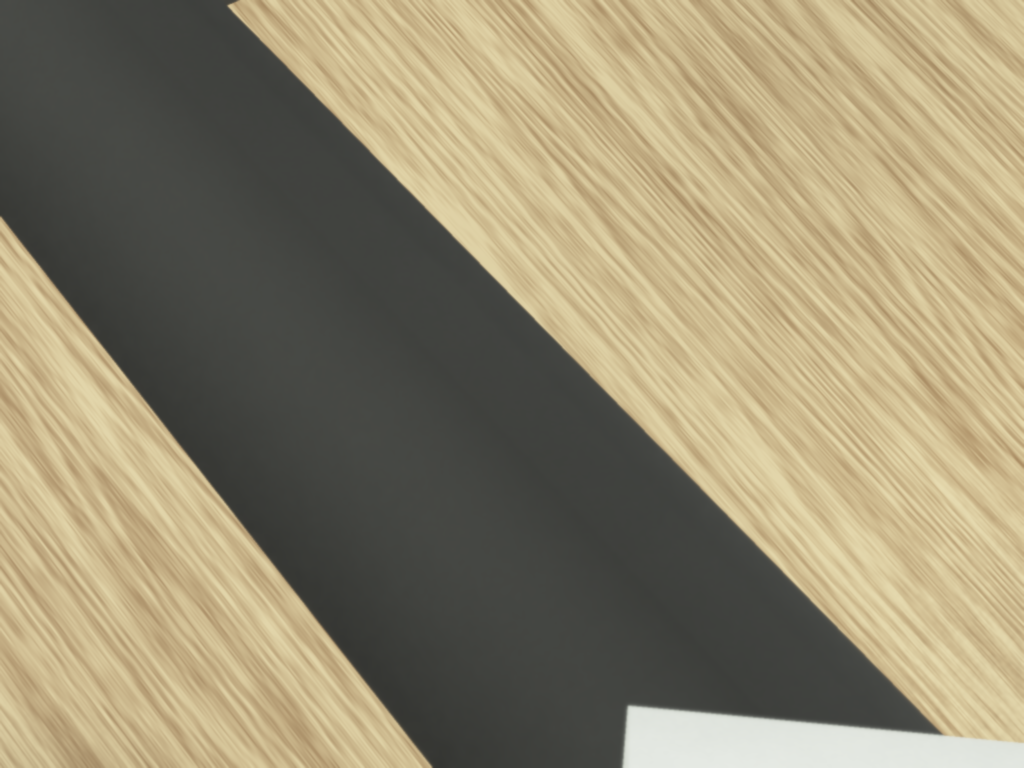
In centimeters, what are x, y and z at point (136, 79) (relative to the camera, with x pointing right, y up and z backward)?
(-5.7, 4.6, -35.0)

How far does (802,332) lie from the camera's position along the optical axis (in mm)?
666

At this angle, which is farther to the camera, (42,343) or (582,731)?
(42,343)

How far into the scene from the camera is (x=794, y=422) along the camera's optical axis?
656 mm

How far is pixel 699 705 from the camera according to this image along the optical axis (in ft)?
0.88

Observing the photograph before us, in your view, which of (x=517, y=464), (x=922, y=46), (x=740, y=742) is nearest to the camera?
(x=740, y=742)

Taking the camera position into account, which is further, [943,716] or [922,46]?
[922,46]

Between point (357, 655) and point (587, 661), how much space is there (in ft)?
0.14

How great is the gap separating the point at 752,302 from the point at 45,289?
204 mm

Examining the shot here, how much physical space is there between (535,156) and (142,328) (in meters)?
0.36

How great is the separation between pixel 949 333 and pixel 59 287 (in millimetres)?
363

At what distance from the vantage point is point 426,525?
0.29 metres

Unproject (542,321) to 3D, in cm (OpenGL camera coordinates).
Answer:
(0.9, 1.8, -66.6)

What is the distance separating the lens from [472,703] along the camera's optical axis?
0.931 feet

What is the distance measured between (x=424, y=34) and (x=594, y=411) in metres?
0.41

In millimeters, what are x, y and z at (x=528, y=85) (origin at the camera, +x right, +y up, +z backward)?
(5, 89, -694)

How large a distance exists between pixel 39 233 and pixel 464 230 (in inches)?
12.83

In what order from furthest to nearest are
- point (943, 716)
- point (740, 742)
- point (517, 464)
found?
point (943, 716) > point (517, 464) > point (740, 742)

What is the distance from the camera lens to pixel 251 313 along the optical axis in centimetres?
32.0

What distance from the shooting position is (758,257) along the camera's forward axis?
67.4 centimetres

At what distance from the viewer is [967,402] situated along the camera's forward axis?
659mm

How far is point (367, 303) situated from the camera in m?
0.31

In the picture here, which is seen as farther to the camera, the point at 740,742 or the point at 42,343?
the point at 42,343
